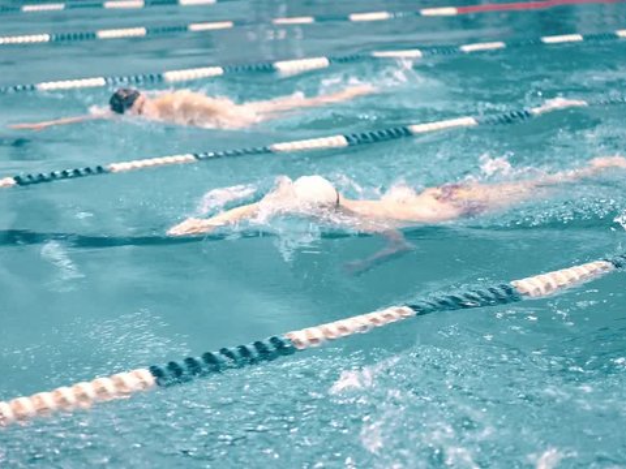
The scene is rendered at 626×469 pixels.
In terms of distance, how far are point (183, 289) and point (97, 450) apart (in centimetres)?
120

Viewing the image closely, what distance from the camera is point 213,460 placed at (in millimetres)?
2810

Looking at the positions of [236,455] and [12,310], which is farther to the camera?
[12,310]

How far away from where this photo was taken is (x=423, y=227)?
4481mm

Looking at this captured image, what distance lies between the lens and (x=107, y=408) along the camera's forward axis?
3.03m

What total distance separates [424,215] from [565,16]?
17.9ft

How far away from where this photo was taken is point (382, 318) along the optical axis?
11.7 feet

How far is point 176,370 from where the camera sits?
3259 millimetres

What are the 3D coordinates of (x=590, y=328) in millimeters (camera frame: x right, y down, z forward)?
(939, 320, 3546)

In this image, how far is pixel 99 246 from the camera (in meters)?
4.38

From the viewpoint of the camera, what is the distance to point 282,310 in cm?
376

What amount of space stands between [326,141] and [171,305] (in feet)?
7.23

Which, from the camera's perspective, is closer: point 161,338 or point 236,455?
point 236,455

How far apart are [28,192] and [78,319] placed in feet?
5.12

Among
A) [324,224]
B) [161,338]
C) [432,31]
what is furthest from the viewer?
[432,31]

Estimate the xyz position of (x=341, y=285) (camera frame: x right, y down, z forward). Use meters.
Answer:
(0.11, 0.19, 3.95)

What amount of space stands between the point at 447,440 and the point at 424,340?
595 millimetres

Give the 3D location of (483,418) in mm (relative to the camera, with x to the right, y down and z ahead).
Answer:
(487, 528, 2995)

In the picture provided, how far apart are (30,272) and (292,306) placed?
1082 mm

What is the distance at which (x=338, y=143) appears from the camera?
18.9 ft

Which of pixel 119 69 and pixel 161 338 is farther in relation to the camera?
pixel 119 69

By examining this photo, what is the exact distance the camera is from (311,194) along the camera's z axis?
4.31 meters

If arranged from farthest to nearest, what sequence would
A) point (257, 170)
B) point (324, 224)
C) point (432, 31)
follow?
1. point (432, 31)
2. point (257, 170)
3. point (324, 224)
